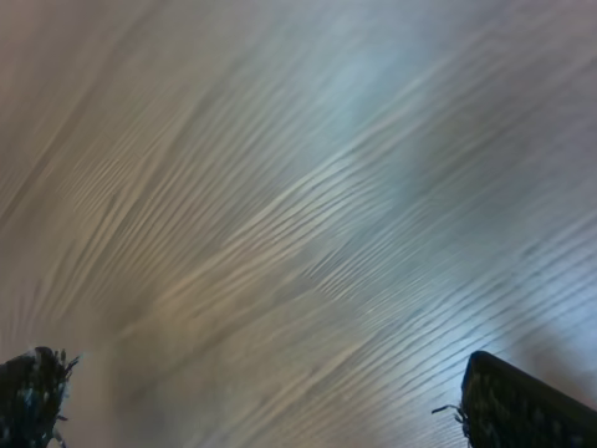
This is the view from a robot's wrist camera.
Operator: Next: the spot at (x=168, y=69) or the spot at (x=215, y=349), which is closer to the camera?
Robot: the spot at (x=168, y=69)
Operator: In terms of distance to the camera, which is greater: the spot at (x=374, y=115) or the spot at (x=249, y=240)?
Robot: the spot at (x=249, y=240)
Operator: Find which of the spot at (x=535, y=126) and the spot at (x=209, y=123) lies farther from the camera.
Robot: the spot at (x=209, y=123)
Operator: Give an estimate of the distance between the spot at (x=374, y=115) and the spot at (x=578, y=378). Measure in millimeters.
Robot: approximately 289 millimetres
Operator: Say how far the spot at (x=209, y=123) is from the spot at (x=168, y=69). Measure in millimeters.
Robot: approximately 66 millimetres
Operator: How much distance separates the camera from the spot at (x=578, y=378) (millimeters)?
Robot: approximately 366 millimetres
